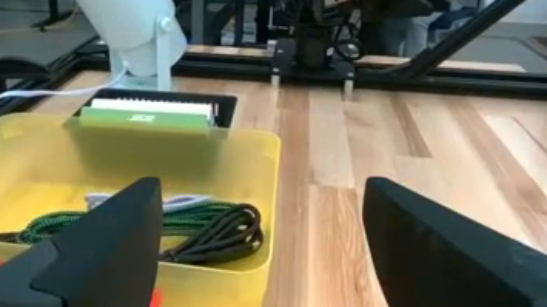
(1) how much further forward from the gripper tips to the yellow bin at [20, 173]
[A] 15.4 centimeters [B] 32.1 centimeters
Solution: [B]
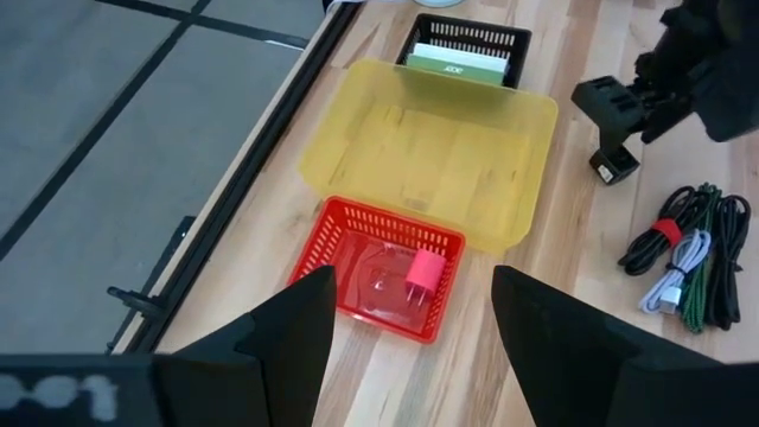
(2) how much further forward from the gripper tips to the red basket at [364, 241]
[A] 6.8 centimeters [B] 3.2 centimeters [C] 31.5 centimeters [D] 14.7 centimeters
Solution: [C]
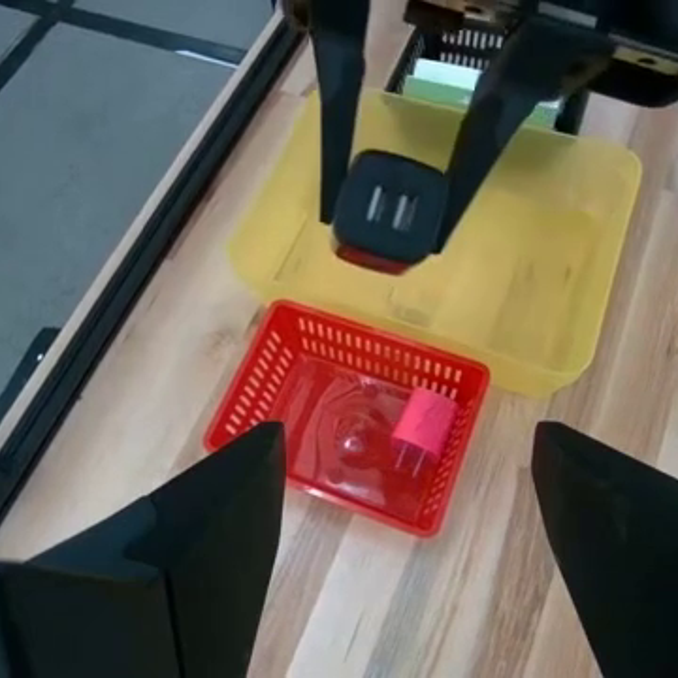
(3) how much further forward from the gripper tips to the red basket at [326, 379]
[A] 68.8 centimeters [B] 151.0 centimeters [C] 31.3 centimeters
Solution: [C]
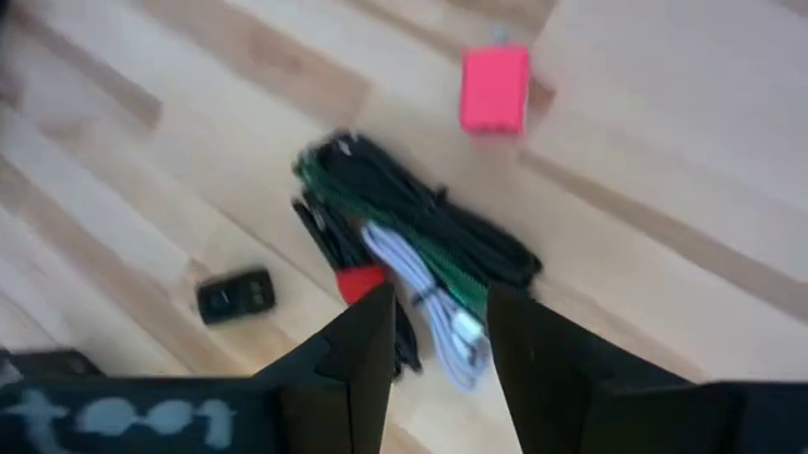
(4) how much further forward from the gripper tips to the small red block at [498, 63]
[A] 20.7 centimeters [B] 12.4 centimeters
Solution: [B]
